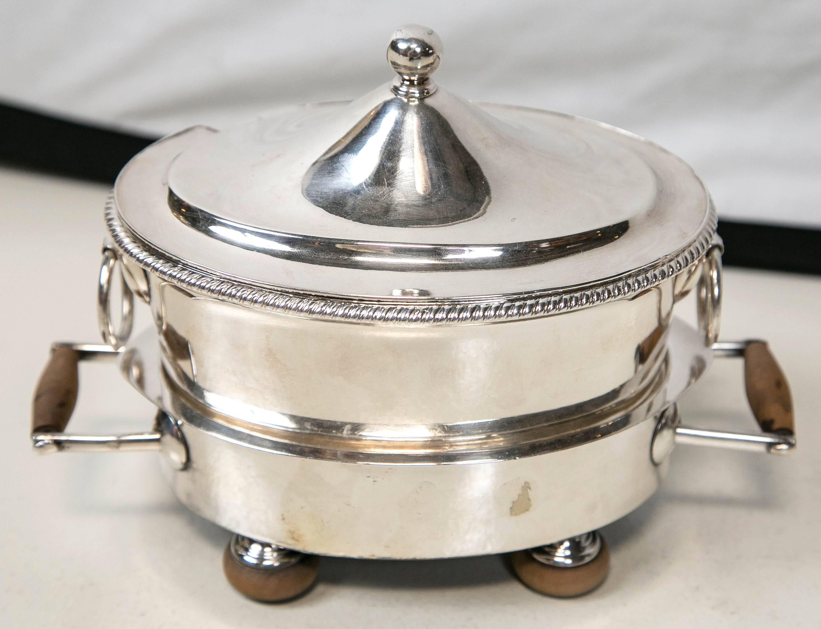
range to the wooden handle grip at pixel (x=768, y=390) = 650 millimetres
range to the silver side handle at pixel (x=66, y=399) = 639 millimetres
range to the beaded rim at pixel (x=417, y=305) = 519 millimetres
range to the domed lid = 560 millimetres
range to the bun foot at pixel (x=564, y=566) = 597 millimetres
